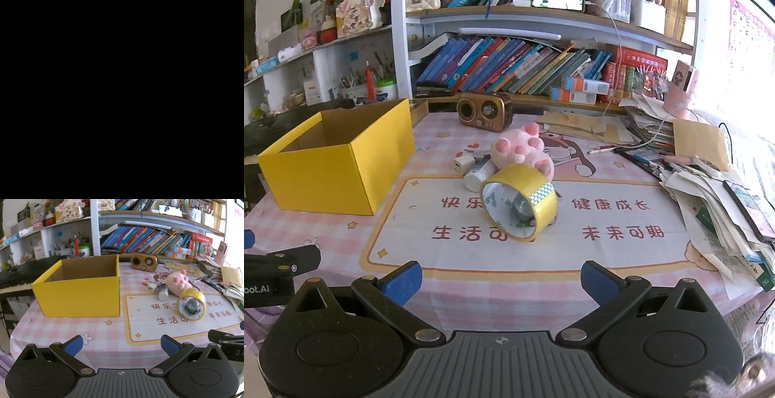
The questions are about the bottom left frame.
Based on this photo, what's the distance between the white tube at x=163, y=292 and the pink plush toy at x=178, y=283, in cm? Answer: 6.4
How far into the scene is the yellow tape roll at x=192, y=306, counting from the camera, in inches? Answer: 12.4
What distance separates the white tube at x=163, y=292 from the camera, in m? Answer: 0.370
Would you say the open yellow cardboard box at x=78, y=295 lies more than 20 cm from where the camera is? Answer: Yes
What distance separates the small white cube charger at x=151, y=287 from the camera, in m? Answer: 0.410
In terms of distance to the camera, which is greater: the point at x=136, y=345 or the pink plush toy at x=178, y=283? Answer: pink plush toy at x=178, y=283
